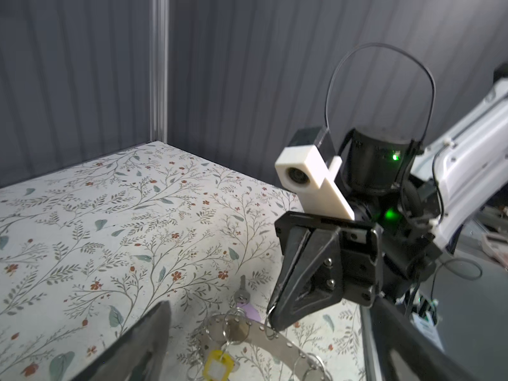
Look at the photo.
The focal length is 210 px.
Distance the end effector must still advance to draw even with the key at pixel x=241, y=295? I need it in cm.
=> 18.0 centimetres.
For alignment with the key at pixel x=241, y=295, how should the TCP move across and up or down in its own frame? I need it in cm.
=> Left by 4.4 centimetres / down by 21.3 centimetres.
